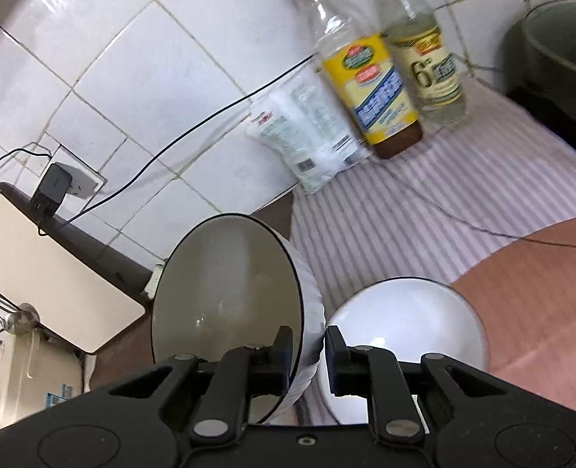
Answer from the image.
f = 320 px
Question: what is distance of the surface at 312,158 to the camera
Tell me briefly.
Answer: Roughly 40.3 centimeters from the viewpoint.

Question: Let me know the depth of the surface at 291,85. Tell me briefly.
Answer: That's 37.8 centimeters.

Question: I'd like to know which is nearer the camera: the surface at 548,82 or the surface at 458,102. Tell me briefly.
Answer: That would be the surface at 548,82.

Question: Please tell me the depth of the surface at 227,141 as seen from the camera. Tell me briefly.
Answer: It's about 42.6 centimeters away.

